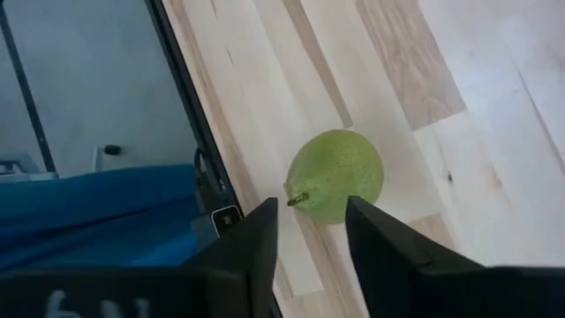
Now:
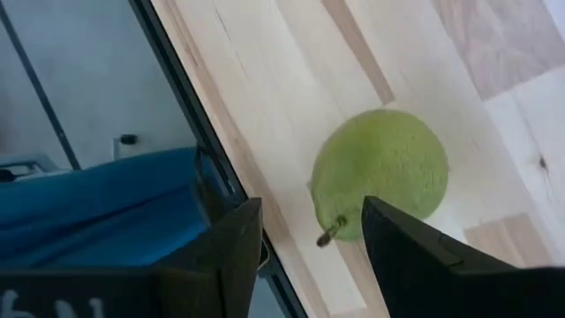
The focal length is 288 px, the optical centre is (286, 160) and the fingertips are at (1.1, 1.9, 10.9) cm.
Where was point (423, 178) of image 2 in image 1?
[363, 177]
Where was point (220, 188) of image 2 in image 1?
[215, 186]
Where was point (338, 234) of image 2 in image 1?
[299, 205]
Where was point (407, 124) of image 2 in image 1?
[359, 141]
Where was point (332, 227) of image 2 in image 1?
[295, 198]
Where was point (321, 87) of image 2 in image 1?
[300, 111]
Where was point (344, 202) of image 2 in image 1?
[308, 183]
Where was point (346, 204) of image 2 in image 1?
[309, 184]
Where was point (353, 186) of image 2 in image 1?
[315, 174]
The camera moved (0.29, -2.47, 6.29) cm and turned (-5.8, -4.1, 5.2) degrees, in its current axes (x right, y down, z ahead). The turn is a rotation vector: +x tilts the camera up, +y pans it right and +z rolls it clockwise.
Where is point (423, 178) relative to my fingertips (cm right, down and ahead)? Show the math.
Same point in image 1: (363, 177)
Lens distortion: small
Without the rotation = (363, 177) rotated by (5.8, 4.1, -5.2) degrees = (386, 140)
Disparity in y = 140 - 178 = -38 px
Pixels from centre = 140 - 160 = -20 px
Depth = (focal length · move down - pixels from centre · move ahead) / disparity = (288 · (-2.47) - (-20) · 6.29) / (-38) = (-711.36 - (-125.8)) / (-38) = -585.56 / (-38) = 15.4 cm
Right of the camera = (x - centre x) · depth / focal length = (423 - 286) · 15.4 / 288 = 7.3 cm
Down from the camera = (y - centre y) · depth / focal length = (178 - 160) · 15.4 / 288 = 1.0 cm
Offset = (right, down, depth) - fingertips = (7.3, 1.0, 15.4) - (1.1, 1.9, 10.9) = (6.2, -0.9, 4.5) cm
Would the fingertips close on that exact spot? no
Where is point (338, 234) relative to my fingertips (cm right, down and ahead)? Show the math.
Same point in image 1: (299, 205)
Lens distortion: small
Without the rotation = (299, 205) rotated by (5.8, 4.1, -5.2) degrees = (322, 173)
Disparity in y = 173 - 234 = -61 px
Pixels from centre = 173 - 160 = 13 px
Depth = (focal length · move down - pixels from centre · move ahead) / disparity = (288 · (-2.47) - 13 · 6.29) / (-61) = (-711.36 - 81.77) / (-61) = -793.13 / (-61) = 13.0 cm
Right of the camera = (x - centre x) · depth / focal length = (338 - 286) · 13.0 / 288 = 2.3 cm
Down from the camera = (y - centre y) · depth / focal length = (234 - 160) · 13.0 / 288 = 3.3 cm
Offset = (right, down, depth) - fingertips = (2.3, 3.3, 13.0) - (1.1, 1.9, 10.9) = (1.2, 1.4, 2.1) cm
Would the fingertips close on that exact spot? no
